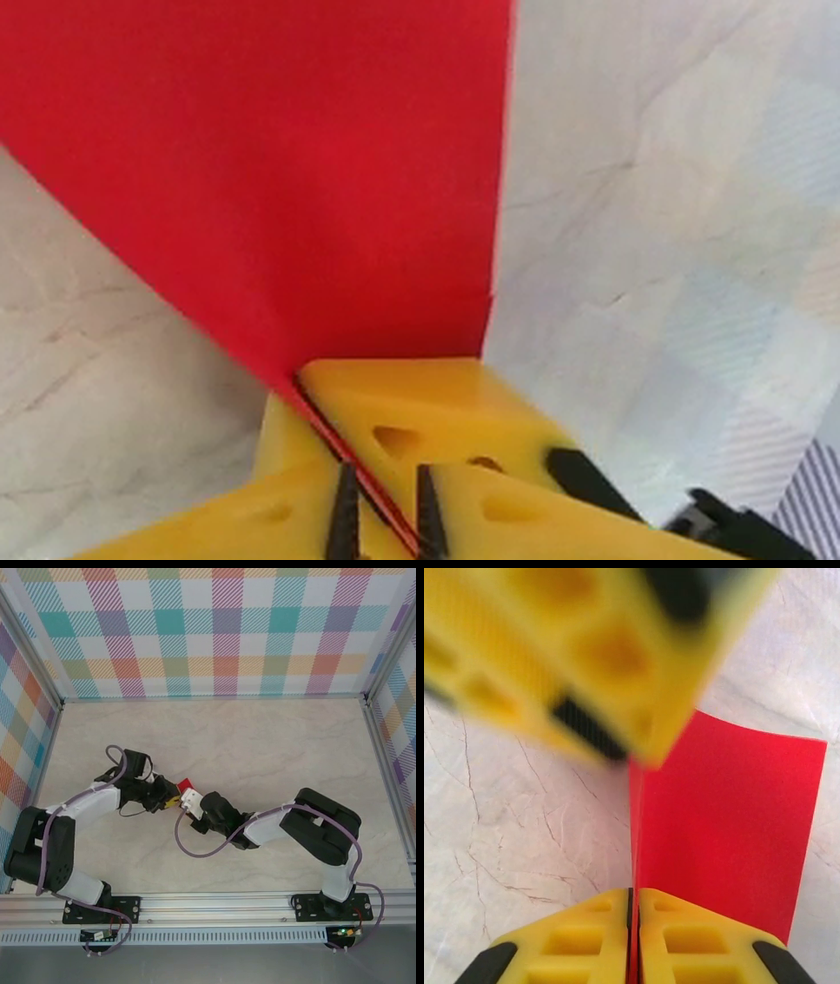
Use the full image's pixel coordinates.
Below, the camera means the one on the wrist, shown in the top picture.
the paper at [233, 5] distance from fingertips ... 8 centimeters.
